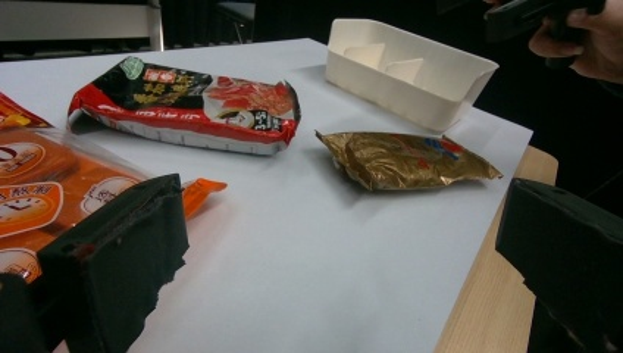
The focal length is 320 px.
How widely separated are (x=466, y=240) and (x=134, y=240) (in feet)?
0.89

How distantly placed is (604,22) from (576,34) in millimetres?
24

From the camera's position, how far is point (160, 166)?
26.5cm

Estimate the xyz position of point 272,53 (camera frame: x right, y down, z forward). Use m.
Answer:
(-0.073, -0.229, 0.592)

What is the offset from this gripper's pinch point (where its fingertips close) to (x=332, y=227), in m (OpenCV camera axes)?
(0.007, 0.032, 0.138)

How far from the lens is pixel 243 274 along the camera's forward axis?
199mm

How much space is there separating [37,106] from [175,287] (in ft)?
0.82

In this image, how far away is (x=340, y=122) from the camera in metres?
0.41

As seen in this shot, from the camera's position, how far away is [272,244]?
224mm

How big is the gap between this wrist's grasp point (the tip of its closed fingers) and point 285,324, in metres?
0.10

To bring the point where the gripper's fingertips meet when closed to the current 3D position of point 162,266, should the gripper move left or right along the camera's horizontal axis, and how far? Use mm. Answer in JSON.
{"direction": "left", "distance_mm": 45}

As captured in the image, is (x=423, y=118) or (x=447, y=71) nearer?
(x=423, y=118)

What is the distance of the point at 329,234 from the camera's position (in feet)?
0.80

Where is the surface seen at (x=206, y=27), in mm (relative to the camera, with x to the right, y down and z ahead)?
(-811, -1153, 2446)

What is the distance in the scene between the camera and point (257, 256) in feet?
0.70

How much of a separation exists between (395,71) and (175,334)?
1.470ft

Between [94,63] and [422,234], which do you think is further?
[94,63]

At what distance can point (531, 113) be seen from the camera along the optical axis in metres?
0.65

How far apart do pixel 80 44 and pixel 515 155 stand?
2223mm

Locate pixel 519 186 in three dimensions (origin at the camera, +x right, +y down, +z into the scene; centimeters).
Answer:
(5.4, 0.2, 8.2)

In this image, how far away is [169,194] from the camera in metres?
0.08

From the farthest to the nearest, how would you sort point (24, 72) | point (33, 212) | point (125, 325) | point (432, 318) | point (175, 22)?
point (175, 22)
point (24, 72)
point (432, 318)
point (33, 212)
point (125, 325)

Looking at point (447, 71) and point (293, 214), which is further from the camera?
point (447, 71)

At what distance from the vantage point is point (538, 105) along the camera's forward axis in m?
0.63

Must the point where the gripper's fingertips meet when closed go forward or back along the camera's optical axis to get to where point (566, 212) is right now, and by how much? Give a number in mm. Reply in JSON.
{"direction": "back", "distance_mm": 45}

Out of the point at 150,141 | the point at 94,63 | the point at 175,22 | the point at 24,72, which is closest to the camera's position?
the point at 150,141

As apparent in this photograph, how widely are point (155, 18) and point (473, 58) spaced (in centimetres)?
169.5
